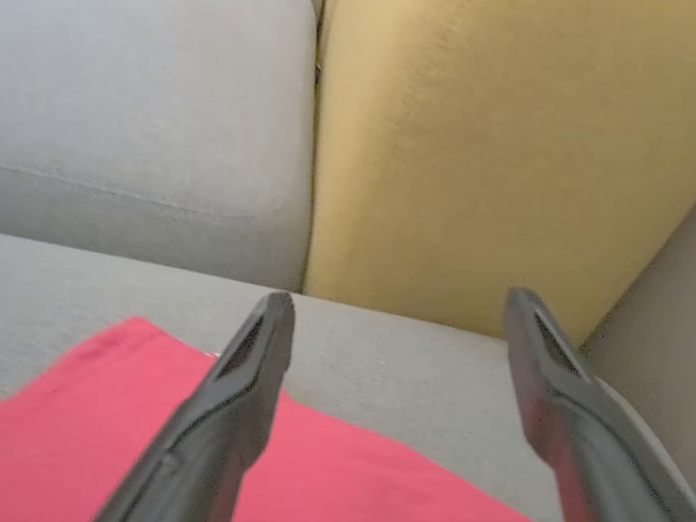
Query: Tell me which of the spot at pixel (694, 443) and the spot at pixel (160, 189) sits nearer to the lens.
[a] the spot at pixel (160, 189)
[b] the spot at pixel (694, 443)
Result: [b] the spot at pixel (694, 443)
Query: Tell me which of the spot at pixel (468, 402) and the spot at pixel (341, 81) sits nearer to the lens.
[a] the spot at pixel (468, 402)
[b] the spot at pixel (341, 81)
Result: [a] the spot at pixel (468, 402)
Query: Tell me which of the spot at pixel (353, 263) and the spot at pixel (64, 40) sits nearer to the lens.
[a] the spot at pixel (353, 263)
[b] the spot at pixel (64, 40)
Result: [a] the spot at pixel (353, 263)
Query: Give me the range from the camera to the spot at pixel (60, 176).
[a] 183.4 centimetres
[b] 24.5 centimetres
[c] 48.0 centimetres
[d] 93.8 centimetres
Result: [c] 48.0 centimetres
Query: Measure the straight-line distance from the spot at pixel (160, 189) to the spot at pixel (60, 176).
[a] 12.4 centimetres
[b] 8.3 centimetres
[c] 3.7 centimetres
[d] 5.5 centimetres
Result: [b] 8.3 centimetres
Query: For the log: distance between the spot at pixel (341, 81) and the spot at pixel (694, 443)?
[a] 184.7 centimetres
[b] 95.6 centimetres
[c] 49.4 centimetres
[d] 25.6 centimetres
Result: [c] 49.4 centimetres
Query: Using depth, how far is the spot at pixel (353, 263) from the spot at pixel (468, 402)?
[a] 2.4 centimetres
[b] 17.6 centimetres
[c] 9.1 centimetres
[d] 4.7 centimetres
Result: [b] 17.6 centimetres
